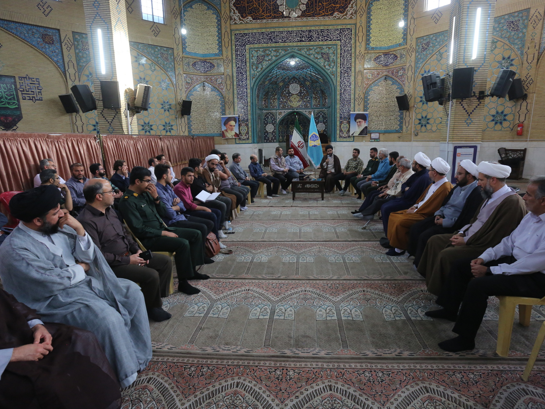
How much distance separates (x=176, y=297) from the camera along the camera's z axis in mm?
2862

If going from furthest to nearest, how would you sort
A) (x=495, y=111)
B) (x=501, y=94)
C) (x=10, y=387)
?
(x=495, y=111) > (x=501, y=94) > (x=10, y=387)

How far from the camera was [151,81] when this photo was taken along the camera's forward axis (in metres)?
10.5

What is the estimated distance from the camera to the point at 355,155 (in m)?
7.28

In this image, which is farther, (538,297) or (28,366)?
(538,297)

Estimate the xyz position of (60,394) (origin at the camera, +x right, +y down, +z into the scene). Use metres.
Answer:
(-0.83, 0.74, 1.28)

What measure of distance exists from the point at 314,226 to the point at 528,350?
3164 millimetres

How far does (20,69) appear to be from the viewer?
8.23m

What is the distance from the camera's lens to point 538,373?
1753 mm

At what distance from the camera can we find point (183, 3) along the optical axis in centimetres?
1088

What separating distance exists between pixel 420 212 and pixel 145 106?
23.1ft

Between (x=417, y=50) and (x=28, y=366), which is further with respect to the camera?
(x=417, y=50)

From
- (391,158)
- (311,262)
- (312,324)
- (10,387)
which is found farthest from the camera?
(391,158)

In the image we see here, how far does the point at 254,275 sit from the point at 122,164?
3.13 meters

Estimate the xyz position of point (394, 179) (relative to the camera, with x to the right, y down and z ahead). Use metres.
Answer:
(1.91, -0.38, 4.90)

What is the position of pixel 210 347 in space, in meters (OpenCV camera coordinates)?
(-0.41, 0.95, 2.15)

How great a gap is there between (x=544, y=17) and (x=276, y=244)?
30.5 feet

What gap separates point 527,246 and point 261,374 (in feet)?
5.90

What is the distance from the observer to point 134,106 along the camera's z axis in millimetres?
7976

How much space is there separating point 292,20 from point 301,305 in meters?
11.0

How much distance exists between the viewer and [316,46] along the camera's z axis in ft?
36.4

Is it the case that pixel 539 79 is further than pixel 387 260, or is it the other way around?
pixel 539 79

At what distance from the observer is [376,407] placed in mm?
1612
